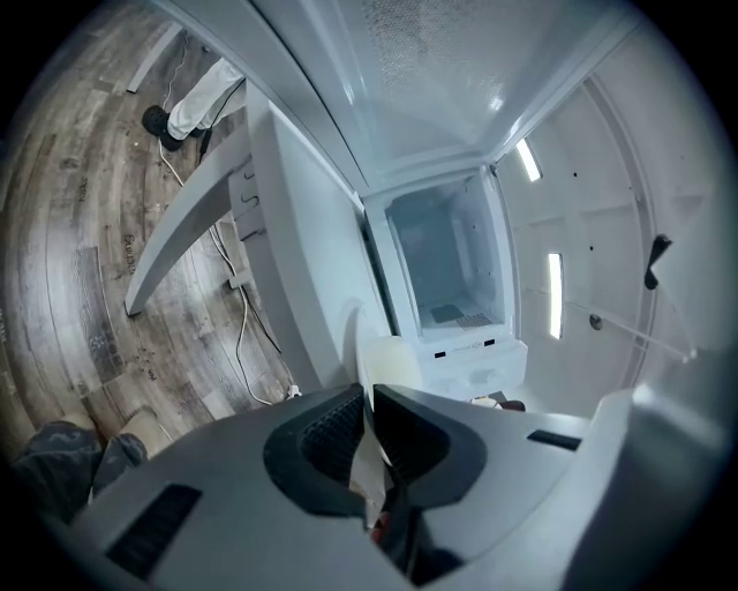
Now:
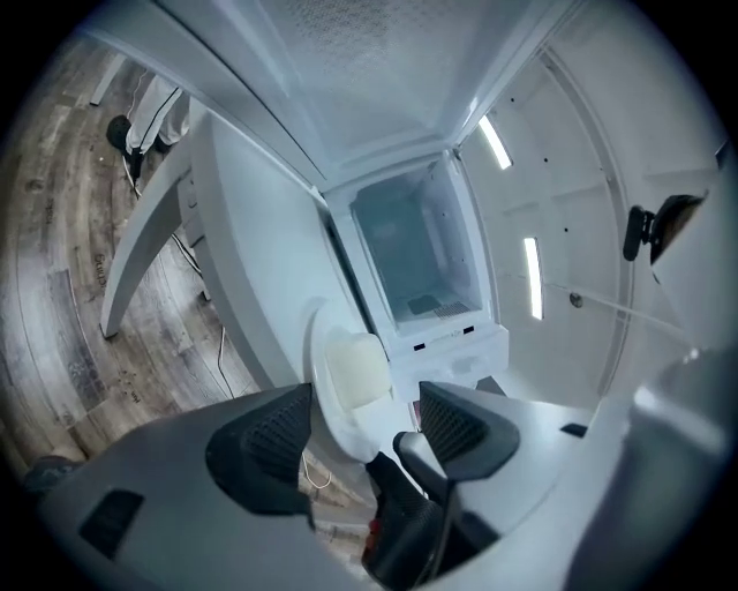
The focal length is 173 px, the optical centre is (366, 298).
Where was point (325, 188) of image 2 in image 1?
[365, 194]
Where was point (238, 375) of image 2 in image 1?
[254, 364]
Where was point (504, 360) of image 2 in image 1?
[520, 376]
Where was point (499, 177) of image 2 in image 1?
[528, 188]
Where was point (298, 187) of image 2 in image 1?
[341, 191]
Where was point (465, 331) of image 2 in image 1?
[485, 344]
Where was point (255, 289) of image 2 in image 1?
[315, 287]
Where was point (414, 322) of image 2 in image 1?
[436, 330]
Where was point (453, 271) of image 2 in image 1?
[478, 283]
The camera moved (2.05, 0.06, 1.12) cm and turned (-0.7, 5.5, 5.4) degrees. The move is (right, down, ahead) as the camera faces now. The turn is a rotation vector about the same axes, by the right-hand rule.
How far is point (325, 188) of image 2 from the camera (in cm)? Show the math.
In image 1: (365, 194)
Lens distortion: too large to triangulate
Depth ≈ 23.2 cm
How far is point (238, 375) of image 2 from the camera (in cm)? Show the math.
In image 1: (254, 364)
Lens distortion: too large to triangulate
Depth ≈ 69.7 cm
